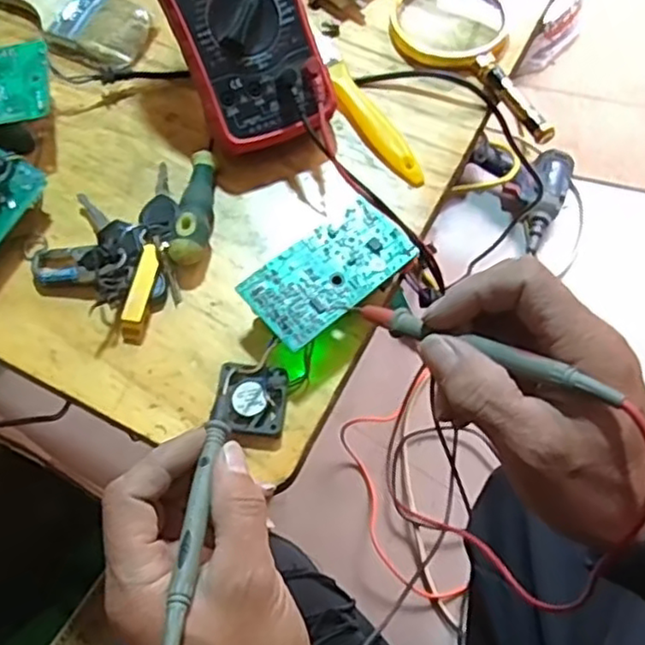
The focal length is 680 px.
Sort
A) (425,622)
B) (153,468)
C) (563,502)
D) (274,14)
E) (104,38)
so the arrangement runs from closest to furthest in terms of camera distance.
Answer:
(563,502) < (153,468) < (274,14) < (104,38) < (425,622)

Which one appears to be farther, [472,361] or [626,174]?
[626,174]

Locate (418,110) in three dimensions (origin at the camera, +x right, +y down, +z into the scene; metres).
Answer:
(0.070, -0.153, 0.491)

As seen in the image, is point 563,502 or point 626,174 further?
point 626,174

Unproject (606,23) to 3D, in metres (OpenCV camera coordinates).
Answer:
(0.503, -0.529, 1.200)

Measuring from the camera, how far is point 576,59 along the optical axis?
119.0 centimetres

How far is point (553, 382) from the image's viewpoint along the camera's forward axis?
0.892ft

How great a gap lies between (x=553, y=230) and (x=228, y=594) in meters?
0.950

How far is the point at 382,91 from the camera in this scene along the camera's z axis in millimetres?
500

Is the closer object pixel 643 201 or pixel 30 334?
pixel 30 334

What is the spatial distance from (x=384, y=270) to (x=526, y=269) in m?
0.129

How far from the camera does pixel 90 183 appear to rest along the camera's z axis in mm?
468

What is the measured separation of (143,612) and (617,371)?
21.5cm

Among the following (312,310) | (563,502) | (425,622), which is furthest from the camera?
(425,622)

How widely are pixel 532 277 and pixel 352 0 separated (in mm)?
345

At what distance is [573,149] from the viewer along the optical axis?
3.695 ft

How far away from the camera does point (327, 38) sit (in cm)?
51.5

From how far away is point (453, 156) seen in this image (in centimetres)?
47.6

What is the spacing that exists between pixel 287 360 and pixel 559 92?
980 millimetres

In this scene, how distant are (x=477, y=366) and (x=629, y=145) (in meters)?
1.000

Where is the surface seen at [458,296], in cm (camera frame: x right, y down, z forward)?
(5.9, -1.1, 29.4)

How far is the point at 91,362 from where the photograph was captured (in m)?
0.416

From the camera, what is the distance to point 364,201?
426 millimetres
